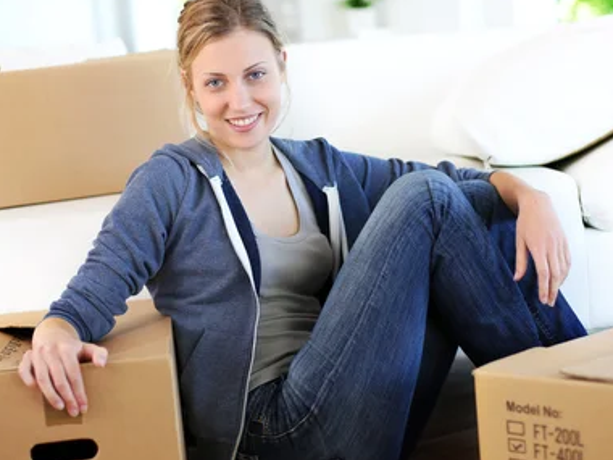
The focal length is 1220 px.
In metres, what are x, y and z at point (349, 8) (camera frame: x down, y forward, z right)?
(-1.00, 5.53, 0.19)

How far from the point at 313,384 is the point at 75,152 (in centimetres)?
90

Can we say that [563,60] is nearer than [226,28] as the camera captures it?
No

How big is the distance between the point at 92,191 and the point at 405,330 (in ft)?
2.97

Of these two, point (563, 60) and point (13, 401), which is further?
point (563, 60)

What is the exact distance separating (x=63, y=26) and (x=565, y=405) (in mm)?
6436

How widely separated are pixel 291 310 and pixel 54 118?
764mm

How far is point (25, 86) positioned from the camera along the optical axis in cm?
226

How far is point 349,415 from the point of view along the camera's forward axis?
159 cm

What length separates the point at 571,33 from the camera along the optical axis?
7.11 feet

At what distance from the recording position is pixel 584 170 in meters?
2.09

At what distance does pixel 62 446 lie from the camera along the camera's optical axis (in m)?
1.97

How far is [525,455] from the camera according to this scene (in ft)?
4.48

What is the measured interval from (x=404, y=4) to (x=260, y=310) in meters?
3.84

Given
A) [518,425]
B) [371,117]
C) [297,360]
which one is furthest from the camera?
[371,117]

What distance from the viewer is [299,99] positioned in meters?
2.53

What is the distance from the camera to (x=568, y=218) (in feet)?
6.68

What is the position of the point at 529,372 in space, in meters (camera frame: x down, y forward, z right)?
(0.16, 1.36, 0.25)

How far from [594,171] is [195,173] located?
29.4 inches

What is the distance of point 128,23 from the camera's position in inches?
293

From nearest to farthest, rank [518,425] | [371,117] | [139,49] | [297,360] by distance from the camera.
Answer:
[518,425]
[297,360]
[371,117]
[139,49]

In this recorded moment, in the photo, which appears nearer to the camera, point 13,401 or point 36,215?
point 13,401

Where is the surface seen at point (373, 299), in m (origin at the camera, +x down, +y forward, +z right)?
(0.09, 1.57, 0.09)
